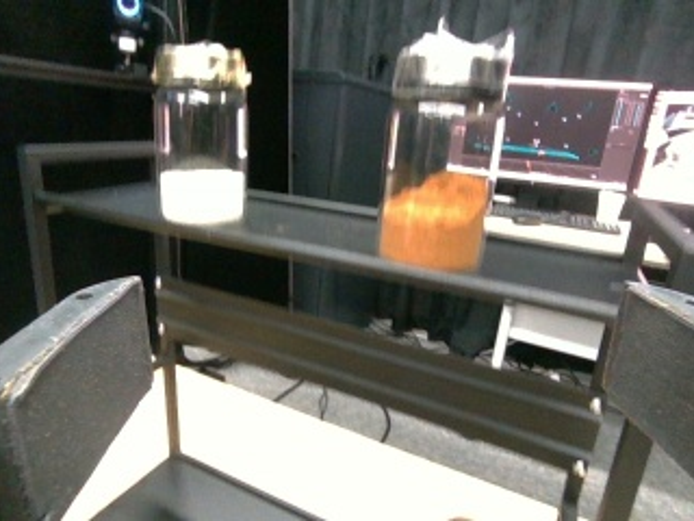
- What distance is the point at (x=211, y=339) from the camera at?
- 405 millimetres
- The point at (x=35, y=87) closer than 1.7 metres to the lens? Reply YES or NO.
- YES
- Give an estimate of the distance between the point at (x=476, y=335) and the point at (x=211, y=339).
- 2035 millimetres
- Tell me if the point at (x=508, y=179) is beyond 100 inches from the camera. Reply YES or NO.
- NO
